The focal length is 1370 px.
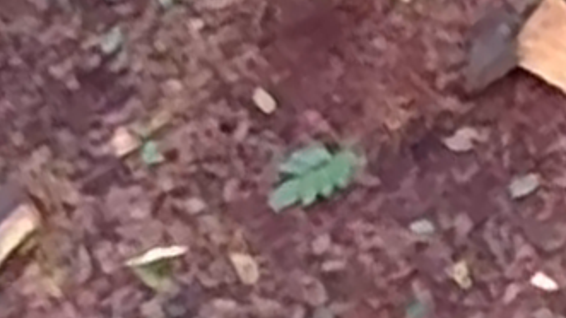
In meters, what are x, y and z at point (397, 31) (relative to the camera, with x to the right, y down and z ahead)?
(0.135, -0.151, 1.612)

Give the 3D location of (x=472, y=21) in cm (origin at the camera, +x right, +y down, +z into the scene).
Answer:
(22.4, -16.3, 160.9)

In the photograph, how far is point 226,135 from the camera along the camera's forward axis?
1.577 meters

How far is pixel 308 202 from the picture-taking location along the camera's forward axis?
1538mm

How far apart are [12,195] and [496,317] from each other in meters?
0.557

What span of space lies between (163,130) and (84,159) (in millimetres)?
96

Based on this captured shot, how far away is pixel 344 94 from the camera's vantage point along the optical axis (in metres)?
1.588

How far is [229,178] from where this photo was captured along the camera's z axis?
156.2cm

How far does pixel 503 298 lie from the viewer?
1.453m

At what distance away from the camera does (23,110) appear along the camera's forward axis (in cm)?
160.0

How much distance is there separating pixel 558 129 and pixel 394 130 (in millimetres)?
185

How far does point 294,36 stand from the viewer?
1.623 metres

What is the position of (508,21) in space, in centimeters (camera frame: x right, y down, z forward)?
(26.3, -16.0, 158.3)

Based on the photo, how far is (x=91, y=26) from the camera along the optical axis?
165.1cm

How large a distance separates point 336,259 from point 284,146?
0.507 ft

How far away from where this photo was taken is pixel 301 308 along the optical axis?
147.9cm

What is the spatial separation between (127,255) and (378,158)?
0.987ft

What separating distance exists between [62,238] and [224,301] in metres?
0.199
